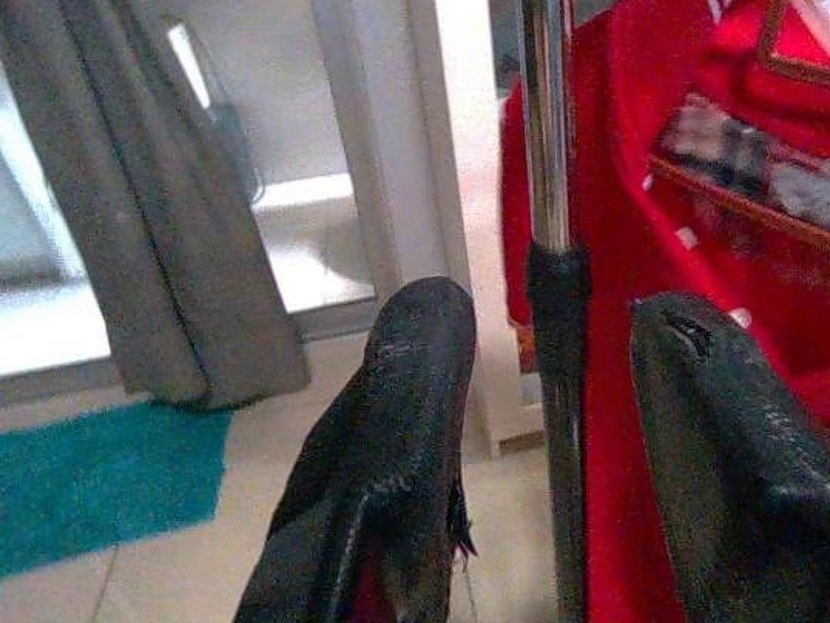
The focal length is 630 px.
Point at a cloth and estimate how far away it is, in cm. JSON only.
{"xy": [142, 175], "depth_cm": 94.0}
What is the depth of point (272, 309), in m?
1.112
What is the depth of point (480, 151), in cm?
80.4
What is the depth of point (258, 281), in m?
1.072
